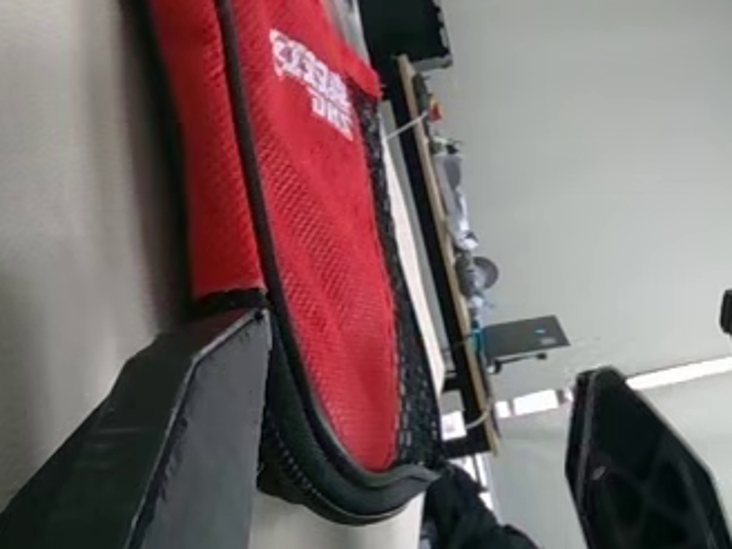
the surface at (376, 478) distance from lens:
5.6 inches
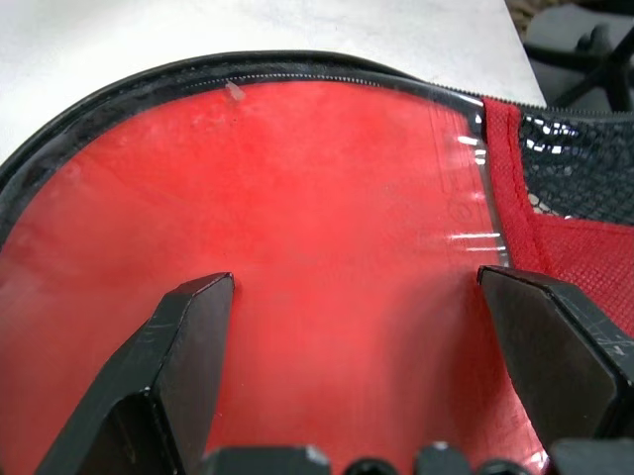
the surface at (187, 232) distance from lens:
4.4 inches
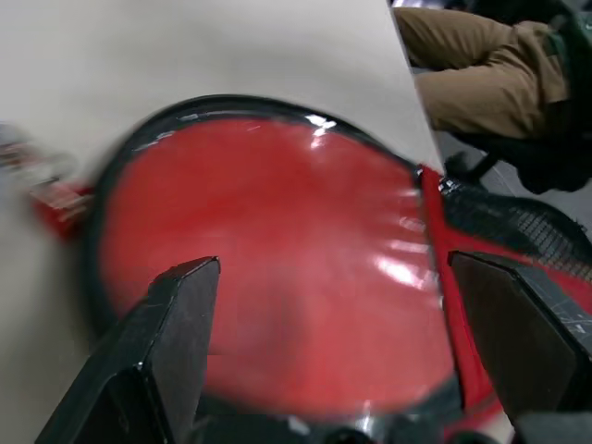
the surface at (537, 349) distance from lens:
2.6 inches
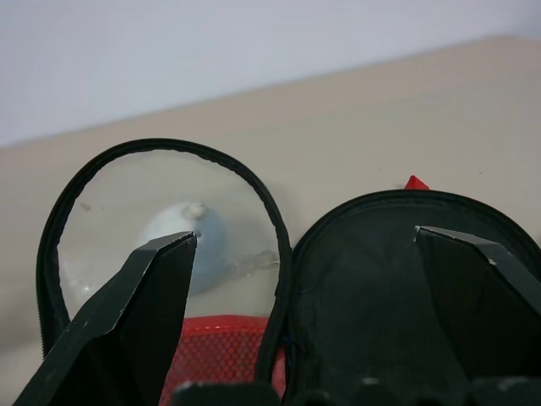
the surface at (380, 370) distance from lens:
7.5 inches
